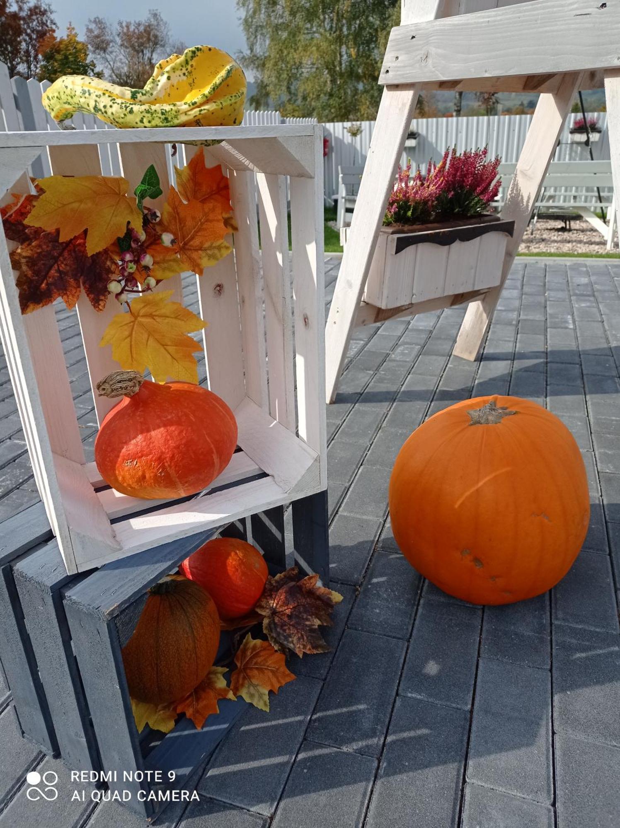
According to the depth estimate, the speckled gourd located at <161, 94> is 1.0 m from the camera.
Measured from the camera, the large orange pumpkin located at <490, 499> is 1.3 m away.
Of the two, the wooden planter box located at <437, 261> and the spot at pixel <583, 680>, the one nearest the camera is the spot at pixel <583, 680>.
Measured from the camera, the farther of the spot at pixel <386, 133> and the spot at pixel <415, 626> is the spot at pixel <386, 133>.
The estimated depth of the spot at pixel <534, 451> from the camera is 1.3 m.
